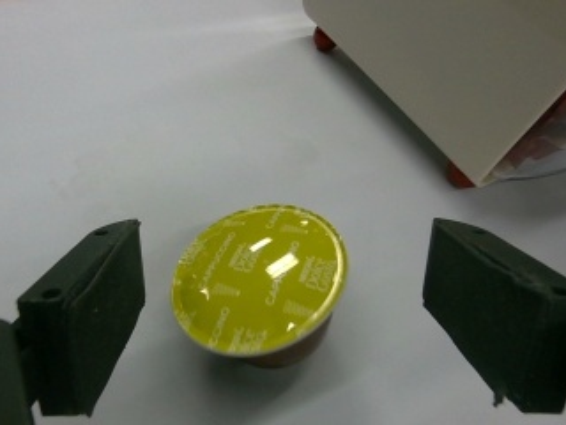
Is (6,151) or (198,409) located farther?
(6,151)

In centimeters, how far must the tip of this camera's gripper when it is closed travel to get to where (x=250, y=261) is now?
1.3

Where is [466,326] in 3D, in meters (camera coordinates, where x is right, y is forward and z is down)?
(0.039, 0.085, 0.024)

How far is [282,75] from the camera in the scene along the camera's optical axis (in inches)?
9.06

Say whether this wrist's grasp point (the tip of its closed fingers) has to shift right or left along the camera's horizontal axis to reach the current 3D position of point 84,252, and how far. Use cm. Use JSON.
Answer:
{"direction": "left", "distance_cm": 4.2}

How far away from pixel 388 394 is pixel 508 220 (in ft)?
0.360

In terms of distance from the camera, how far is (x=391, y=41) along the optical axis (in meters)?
0.189

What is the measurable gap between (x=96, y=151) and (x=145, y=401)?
112 mm

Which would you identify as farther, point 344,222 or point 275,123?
point 275,123

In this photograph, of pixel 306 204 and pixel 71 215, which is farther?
pixel 306 204

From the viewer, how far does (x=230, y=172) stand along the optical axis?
17.9 cm

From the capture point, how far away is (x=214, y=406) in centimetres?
12.1

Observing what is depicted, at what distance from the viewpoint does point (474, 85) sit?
16.0cm

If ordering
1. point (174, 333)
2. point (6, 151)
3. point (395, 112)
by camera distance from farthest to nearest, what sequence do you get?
1. point (395, 112)
2. point (6, 151)
3. point (174, 333)

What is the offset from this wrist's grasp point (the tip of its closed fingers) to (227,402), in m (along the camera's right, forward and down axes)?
(-0.019, 0.009, 0.054)

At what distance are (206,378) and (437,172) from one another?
0.494 feet

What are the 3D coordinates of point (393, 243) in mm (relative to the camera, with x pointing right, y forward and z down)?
(48, 172, 14)

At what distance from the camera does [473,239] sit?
87mm

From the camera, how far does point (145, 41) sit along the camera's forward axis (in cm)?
22.7

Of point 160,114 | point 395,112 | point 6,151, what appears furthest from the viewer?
point 395,112

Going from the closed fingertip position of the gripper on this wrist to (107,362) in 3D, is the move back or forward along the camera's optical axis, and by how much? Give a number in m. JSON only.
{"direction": "back", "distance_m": 0.040}

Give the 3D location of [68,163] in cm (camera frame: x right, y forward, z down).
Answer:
(-9.7, 16.5, -2.2)

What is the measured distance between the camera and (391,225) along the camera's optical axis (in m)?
0.178

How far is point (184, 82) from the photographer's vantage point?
211 millimetres

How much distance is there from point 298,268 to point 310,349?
2.6 cm

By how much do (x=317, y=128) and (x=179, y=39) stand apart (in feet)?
0.349

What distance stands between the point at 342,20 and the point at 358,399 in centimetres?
18.7
